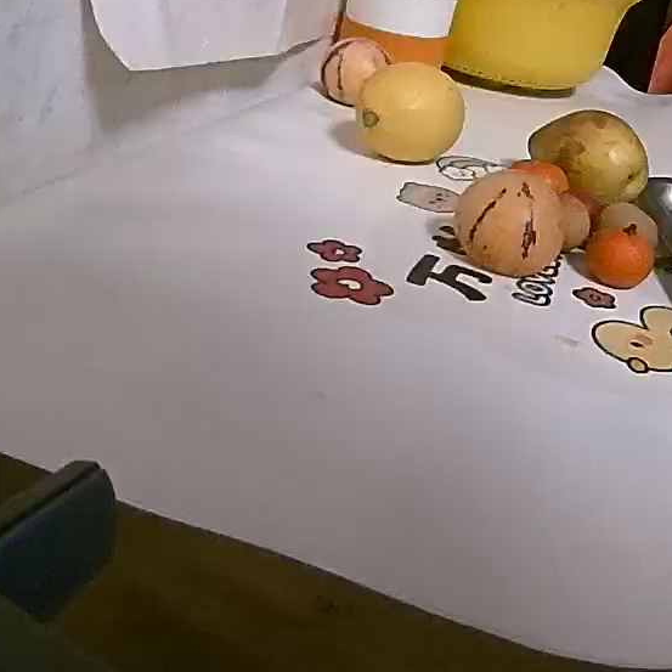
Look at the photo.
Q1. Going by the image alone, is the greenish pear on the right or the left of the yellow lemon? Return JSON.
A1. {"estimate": "right"}

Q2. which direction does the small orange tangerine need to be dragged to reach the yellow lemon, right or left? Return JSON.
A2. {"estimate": "left"}

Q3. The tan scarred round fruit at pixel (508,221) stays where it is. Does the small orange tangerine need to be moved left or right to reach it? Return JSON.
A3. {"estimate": "left"}

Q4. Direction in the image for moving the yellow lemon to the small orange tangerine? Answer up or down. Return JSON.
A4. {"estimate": "down"}

